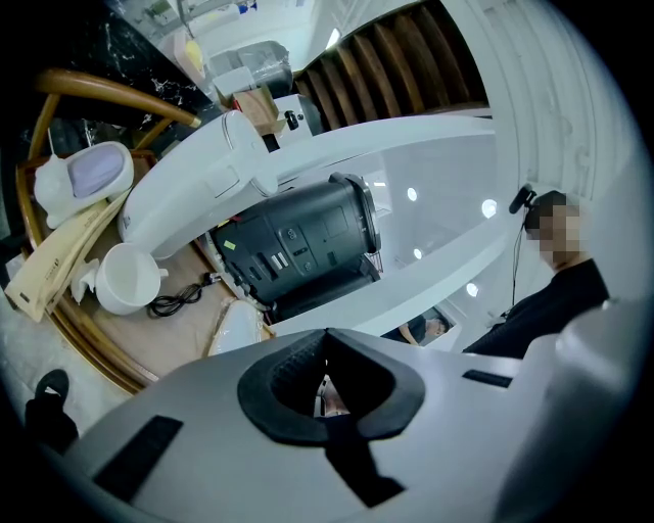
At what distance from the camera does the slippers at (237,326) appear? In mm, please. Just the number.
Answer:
320
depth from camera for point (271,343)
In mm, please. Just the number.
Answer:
82
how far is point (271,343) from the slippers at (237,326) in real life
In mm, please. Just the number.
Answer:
318
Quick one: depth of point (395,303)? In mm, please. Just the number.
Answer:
782
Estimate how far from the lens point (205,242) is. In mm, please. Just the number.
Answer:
712
